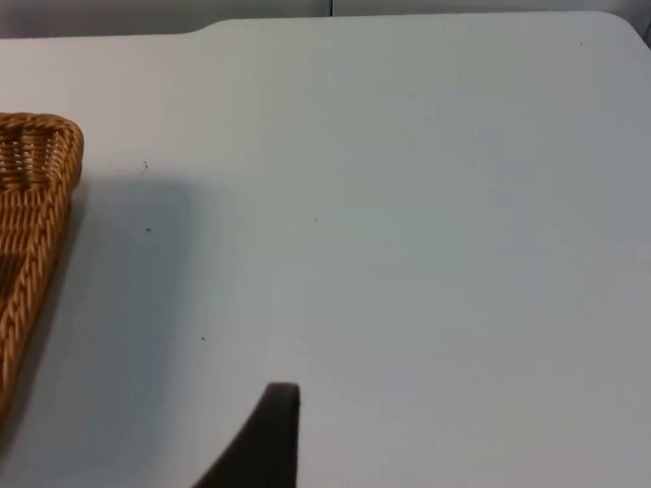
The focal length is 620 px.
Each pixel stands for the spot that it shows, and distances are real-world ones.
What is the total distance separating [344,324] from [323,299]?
2.8 cm

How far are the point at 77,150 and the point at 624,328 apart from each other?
43.6 centimetres

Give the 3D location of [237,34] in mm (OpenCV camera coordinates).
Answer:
(-100, -262, 716)

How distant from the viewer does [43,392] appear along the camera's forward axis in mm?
422

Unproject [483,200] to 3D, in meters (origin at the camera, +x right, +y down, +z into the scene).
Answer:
(0.141, -0.054, 0.549)

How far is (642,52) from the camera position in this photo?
70.8cm

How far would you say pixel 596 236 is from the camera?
1.717ft

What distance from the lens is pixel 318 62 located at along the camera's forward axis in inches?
26.90

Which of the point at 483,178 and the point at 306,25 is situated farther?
the point at 306,25

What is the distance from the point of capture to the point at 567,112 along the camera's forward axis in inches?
24.92

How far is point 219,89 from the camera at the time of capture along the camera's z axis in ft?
2.121

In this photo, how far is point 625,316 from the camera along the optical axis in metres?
0.471

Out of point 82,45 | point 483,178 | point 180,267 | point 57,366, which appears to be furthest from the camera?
point 82,45

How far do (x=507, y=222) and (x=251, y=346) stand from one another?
24.5 centimetres

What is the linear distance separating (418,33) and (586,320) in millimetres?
413

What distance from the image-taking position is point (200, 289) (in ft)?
1.575

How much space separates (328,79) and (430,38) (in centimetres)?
14.5

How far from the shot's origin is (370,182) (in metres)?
0.562

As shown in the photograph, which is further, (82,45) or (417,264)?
(82,45)

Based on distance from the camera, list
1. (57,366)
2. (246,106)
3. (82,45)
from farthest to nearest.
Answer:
1. (82,45)
2. (246,106)
3. (57,366)

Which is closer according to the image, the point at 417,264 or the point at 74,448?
the point at 74,448

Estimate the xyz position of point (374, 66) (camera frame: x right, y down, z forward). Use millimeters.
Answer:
(55, -213, 680)

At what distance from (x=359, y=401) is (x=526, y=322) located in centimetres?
14.3
